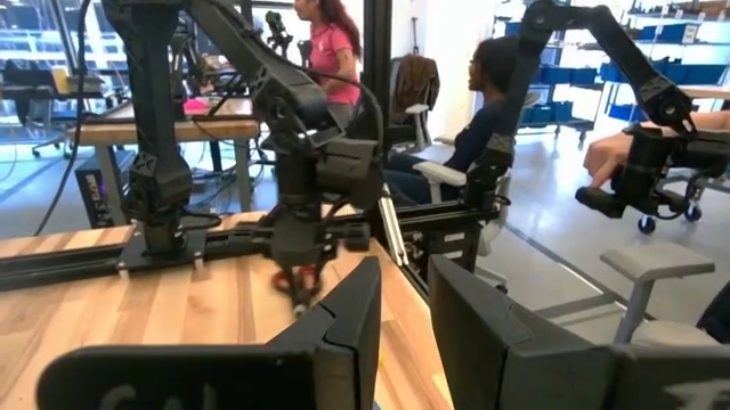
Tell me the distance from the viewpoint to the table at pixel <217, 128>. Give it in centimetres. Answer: 170.3
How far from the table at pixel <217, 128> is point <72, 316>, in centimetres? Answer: 136.1
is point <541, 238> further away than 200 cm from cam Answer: Yes.
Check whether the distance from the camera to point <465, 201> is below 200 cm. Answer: Yes.
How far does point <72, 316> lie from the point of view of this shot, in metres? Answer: 0.481
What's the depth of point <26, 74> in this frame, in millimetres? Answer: 3100
